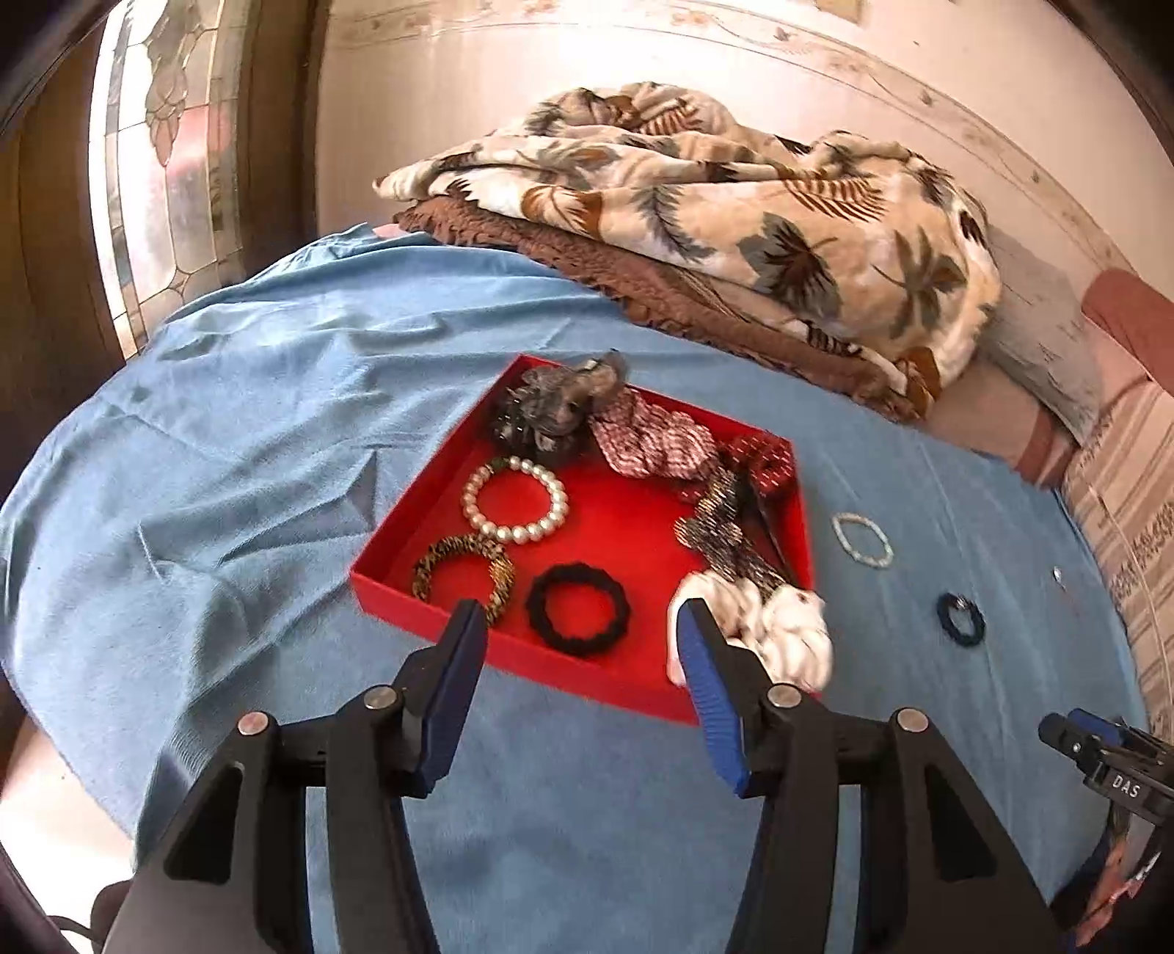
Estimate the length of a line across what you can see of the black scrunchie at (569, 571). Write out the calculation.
True size ≈ 5.4 cm
Opposite edges: (531, 588), (625, 630)
Size in the image = √((625 - 531)² + (630 - 588)²) = 103 px
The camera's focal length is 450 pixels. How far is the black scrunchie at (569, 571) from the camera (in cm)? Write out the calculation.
Distance from the camera = focal length × true size / size in the image = 450 × 5.4 / 103 = 23.6 cm
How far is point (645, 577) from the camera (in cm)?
25.8
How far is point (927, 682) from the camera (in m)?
0.230
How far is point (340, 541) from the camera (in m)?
0.233
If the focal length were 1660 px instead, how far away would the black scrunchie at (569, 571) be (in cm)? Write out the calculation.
Distance from the camera = focal length × true size / size in the image = 1660 × 5.4 / 103 = 87.0 cm
